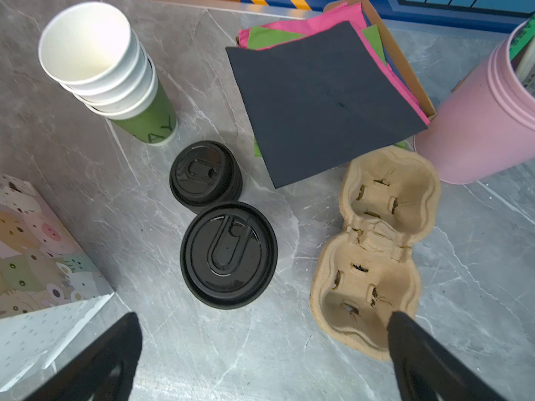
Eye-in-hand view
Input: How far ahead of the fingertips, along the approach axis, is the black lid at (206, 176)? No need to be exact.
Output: 22 cm from the fingertips.
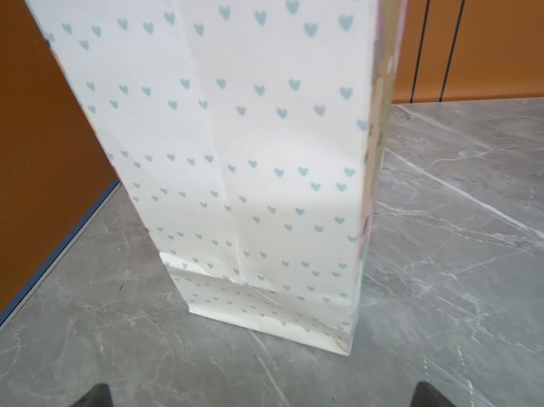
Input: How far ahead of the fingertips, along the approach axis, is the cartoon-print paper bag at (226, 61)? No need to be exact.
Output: 4 cm from the fingertips.
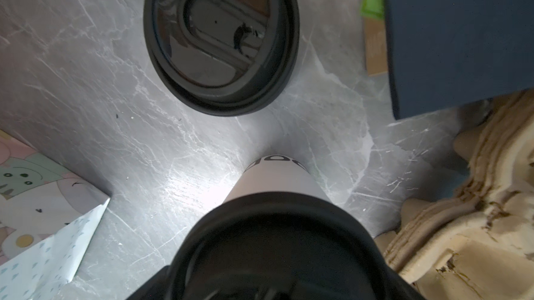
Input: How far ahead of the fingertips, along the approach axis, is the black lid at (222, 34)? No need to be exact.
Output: 6 cm from the fingertips.
